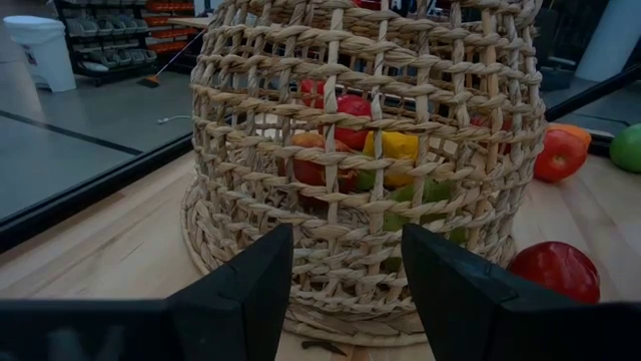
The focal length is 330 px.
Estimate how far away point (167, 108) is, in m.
3.126
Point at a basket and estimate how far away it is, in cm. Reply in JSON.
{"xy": [444, 74], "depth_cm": 20.4}
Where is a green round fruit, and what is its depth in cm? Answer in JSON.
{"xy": [626, 143], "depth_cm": 56.6}
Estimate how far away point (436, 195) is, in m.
0.206
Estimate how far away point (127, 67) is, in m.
3.740
